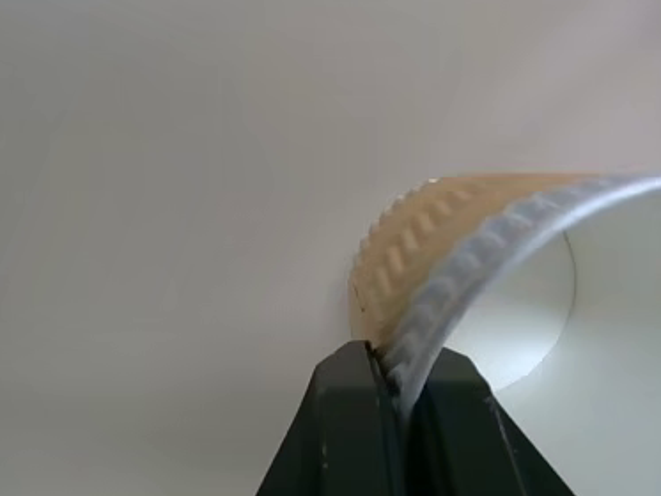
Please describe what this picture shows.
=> A dark gripper is positioned at the rim of a cup-like container with a ridged tan exterior and a white interior, set against a plain pale background.
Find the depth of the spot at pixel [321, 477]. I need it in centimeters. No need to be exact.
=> 6 centimeters
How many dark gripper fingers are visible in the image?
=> Two gripper fingers
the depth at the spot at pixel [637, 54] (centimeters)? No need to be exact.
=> 20 centimeters
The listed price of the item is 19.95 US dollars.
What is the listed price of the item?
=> The listed price is 19.95 US dollars.
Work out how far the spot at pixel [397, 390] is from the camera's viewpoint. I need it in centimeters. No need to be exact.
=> 8 centimeters
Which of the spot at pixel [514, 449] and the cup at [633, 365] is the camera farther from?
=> the cup at [633, 365]
